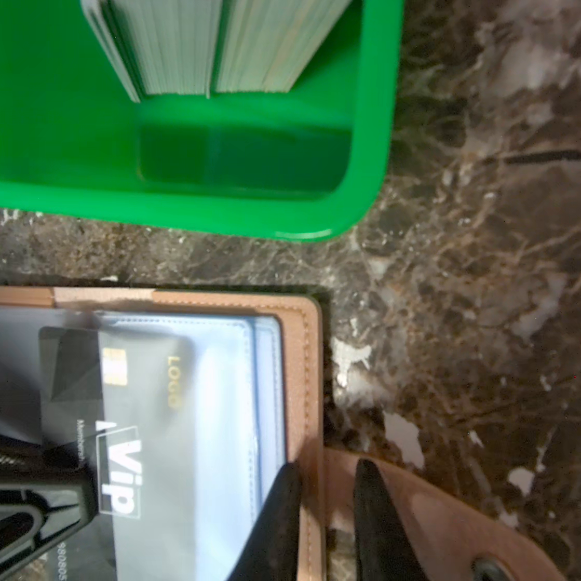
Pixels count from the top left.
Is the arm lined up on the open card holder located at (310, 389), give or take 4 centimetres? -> yes
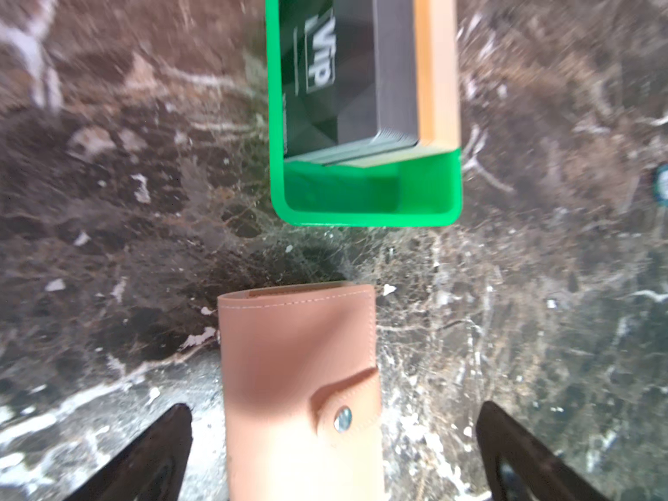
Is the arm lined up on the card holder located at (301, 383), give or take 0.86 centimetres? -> no
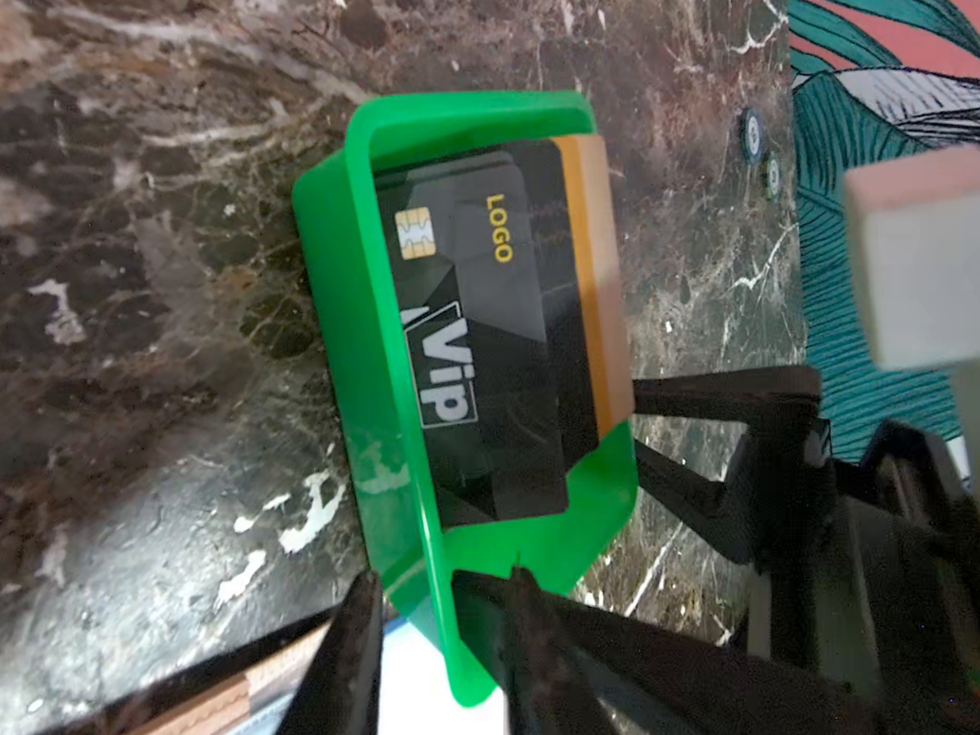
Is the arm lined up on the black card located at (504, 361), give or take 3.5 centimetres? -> yes
